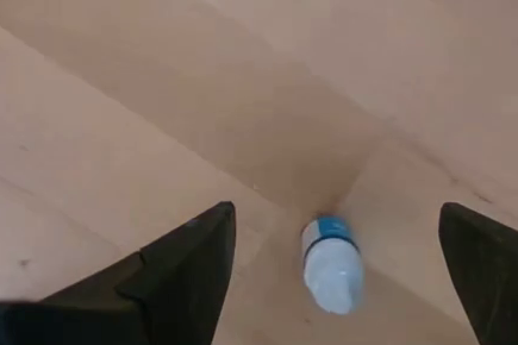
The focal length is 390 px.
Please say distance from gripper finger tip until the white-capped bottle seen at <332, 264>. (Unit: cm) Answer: 1.3 centimetres, roughly.
